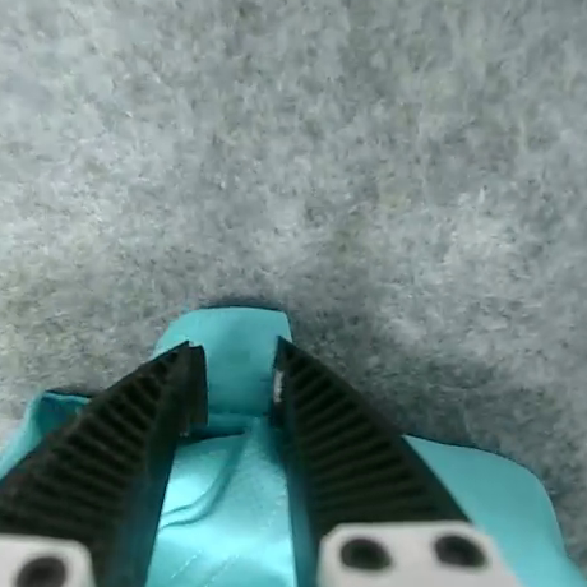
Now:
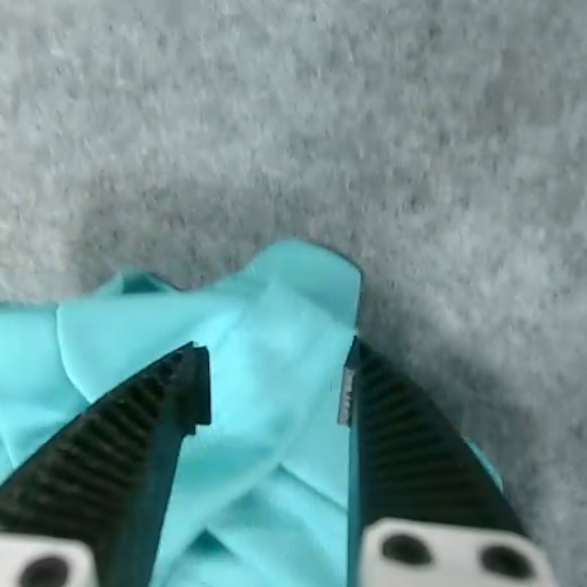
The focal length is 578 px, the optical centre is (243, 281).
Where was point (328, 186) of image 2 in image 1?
[203, 233]
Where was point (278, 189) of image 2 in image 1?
[145, 255]
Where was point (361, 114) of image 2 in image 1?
[203, 140]
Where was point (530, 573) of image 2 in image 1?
on the gripper
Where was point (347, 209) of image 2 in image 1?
[237, 250]
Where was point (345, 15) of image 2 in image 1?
[128, 30]
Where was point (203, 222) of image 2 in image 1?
[84, 318]
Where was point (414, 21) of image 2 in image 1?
[213, 6]
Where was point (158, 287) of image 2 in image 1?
[69, 403]
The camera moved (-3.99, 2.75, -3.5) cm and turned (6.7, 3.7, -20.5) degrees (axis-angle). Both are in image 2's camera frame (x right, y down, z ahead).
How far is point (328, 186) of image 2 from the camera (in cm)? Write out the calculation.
In image 1: (203, 233)
Lens distortion: small
Corrected for the turn = (203, 233) rotated by (-6.7, -3.7, 20.5) degrees = (174, 282)
Parallax in x = 174 - 328 = -154 px
Pixels from centre = 174 - 243 = -69 px
Depth = (focal length * move right - pixels from centre * move ahead) / parallax = (578 * (-3.99) - (-69) * (-3.5)) / (-154) = (-2306.22 - 241.5) / (-154) = -2547.72 / (-154) = 16.5 cm
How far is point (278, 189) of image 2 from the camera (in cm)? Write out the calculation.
In image 1: (145, 255)
Lens distortion: small
Corrected for the turn = (145, 255) rotated by (-6.7, -3.7, 20.5) degrees = (111, 282)
Parallax in x = 111 - 278 = -167 px
Pixels from centre = 111 - 243 = -132 px
Depth = (focal length * move right - pixels from centre * move ahead) / parallax = (578 * (-3.99) - (-132) * (-3.5)) / (-167) = (-2306.22 - 462) / (-167) = -2768.22 / (-167) = 16.6 cm
